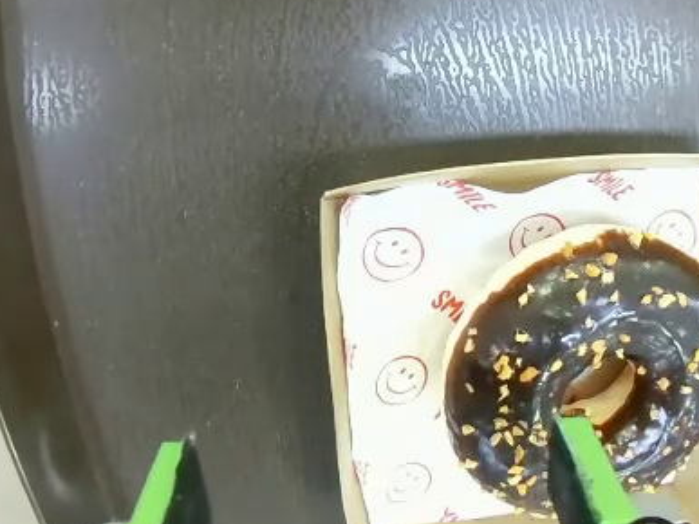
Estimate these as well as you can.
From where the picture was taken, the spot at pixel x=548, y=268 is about 17.1 centimetres away.
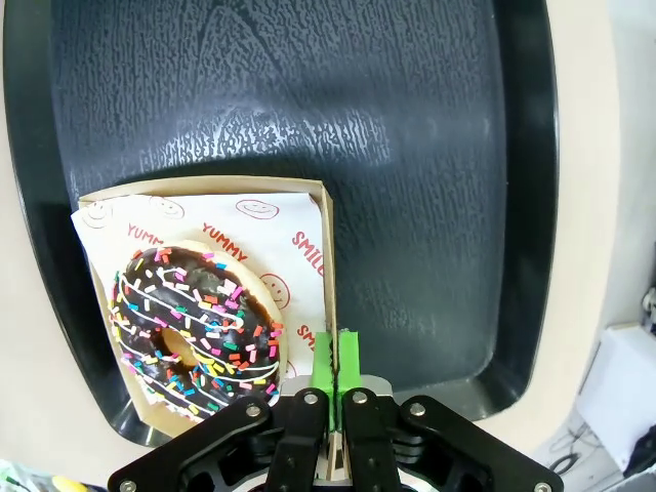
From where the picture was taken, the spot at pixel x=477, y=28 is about 15.9 centimetres away.
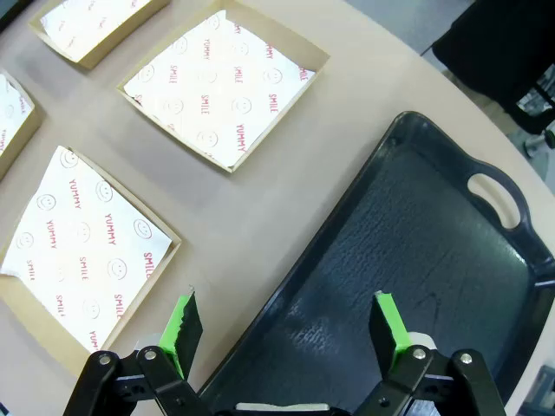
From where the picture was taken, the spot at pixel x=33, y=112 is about 21.6 centimetres away.
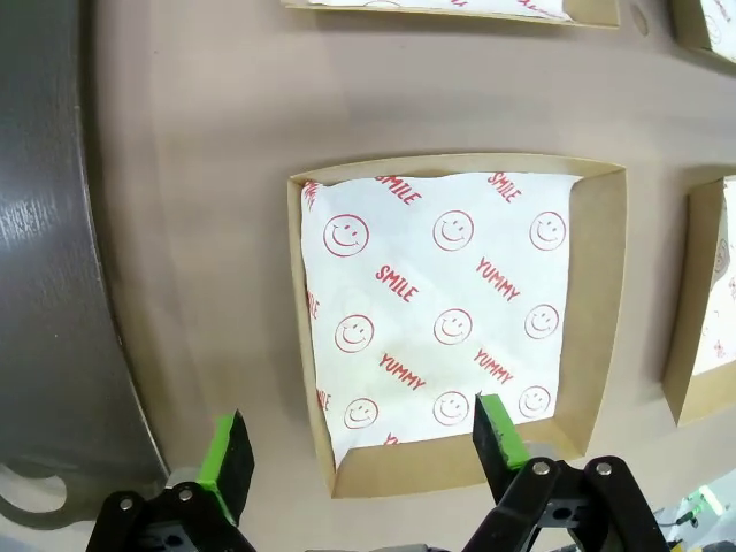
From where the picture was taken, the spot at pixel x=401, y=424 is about 20.2 centimetres away.
